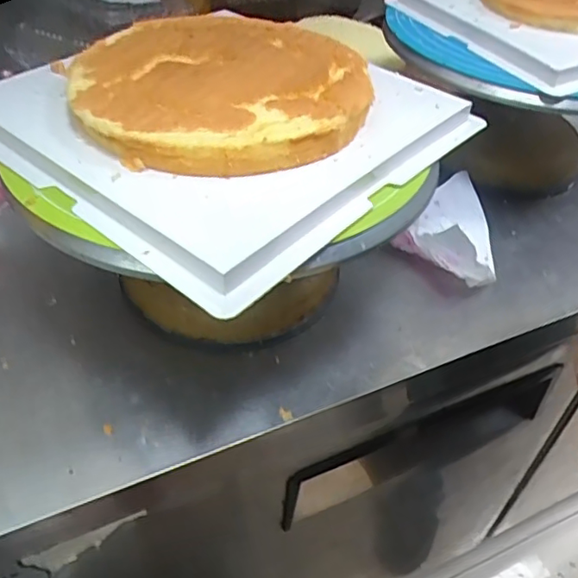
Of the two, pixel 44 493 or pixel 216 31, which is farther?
pixel 216 31

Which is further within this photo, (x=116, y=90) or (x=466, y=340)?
(x=466, y=340)

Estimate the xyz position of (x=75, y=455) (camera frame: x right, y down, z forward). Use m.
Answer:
(-0.138, 0.107, 0.374)

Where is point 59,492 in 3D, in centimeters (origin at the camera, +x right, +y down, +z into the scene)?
(-14.2, 12.6, 35.8)

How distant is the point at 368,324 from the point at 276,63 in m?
0.208

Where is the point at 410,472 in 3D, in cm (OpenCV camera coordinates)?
(13.0, 19.7, 62.0)

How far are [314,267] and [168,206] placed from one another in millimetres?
95

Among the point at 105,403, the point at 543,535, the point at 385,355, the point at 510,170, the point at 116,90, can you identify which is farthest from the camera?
the point at 543,535

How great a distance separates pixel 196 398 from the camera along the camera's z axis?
0.408 m

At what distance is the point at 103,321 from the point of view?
449 millimetres

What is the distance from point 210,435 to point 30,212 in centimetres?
18.0

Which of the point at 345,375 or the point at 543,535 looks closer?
the point at 345,375

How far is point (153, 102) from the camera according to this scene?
0.349 metres

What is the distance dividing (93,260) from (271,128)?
0.123m

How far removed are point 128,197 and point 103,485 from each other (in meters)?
0.180

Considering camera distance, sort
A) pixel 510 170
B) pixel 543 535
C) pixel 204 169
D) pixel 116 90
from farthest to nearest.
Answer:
pixel 543 535 > pixel 510 170 > pixel 116 90 > pixel 204 169

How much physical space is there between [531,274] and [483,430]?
21.6 cm

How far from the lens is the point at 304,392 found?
417 mm

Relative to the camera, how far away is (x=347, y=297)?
18.65 inches

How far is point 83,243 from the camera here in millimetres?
316

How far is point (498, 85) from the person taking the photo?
19.02 inches

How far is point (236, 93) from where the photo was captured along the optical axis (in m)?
0.356

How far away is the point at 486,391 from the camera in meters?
0.573
